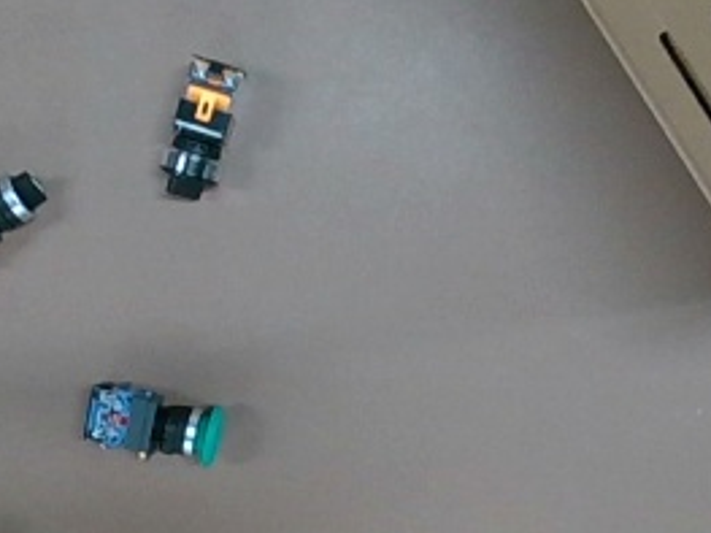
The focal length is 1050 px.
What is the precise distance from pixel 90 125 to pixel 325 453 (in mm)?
240

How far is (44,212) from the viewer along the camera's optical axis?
0.622 meters

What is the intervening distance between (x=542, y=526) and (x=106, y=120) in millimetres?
361

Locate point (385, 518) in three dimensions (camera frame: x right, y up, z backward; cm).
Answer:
(1.9, -15.8, -64.4)

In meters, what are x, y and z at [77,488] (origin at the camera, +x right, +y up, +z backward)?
(-0.174, -0.138, -0.634)

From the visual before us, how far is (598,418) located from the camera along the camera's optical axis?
0.644 meters

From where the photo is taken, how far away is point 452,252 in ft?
2.080

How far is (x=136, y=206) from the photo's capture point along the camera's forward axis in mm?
624

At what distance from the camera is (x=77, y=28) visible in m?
0.616

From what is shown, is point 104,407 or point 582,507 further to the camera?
point 582,507

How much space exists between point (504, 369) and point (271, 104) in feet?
0.688

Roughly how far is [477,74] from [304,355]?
192 millimetres

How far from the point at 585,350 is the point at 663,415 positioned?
64mm

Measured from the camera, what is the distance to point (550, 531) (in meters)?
0.649

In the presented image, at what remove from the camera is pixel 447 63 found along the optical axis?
0.626 m

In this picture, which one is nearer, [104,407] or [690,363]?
[104,407]

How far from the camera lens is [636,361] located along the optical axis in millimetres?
643

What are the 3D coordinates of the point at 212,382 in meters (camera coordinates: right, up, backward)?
(-0.088, -0.071, -0.633)

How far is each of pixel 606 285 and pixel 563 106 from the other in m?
0.108

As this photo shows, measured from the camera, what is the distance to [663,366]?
64.4 cm
